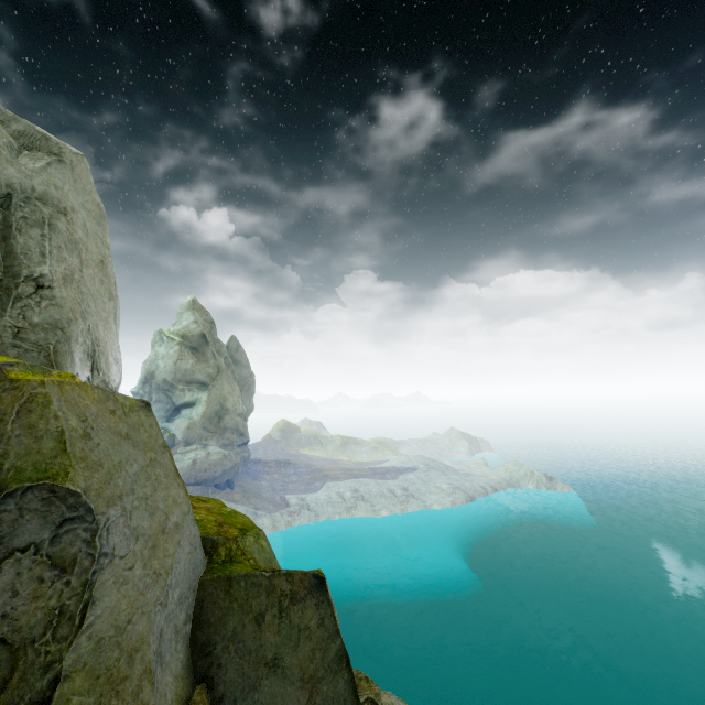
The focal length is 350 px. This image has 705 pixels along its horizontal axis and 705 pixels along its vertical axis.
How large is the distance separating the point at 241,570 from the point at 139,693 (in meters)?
3.26

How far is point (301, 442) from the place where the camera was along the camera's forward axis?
7856 centimetres

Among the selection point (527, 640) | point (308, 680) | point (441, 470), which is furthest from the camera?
point (441, 470)

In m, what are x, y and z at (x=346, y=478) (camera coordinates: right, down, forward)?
(-0.93, 19.31, 53.97)

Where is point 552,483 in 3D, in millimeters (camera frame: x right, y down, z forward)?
(32666, 21328, 57594)

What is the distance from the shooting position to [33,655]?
5145 millimetres

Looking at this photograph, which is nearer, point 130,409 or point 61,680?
point 61,680

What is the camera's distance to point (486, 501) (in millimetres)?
53562

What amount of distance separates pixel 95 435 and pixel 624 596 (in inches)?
2335

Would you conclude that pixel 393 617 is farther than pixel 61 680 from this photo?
Yes

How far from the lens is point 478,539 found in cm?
4822

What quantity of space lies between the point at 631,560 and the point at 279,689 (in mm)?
59841

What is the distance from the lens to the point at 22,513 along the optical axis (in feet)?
18.5

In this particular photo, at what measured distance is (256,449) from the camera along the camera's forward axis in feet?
240

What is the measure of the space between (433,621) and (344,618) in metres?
8.55

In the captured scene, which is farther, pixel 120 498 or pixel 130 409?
pixel 130 409

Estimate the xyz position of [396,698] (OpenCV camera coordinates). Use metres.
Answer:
(1.51, 11.99, 12.20)

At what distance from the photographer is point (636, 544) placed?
5869 cm

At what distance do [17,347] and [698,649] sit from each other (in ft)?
188

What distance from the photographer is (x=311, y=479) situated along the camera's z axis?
54.3 m

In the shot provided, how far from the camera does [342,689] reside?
871 cm

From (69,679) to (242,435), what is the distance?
5203 cm

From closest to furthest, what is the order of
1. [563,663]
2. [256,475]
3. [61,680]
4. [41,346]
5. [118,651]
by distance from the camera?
[61,680]
[118,651]
[41,346]
[563,663]
[256,475]
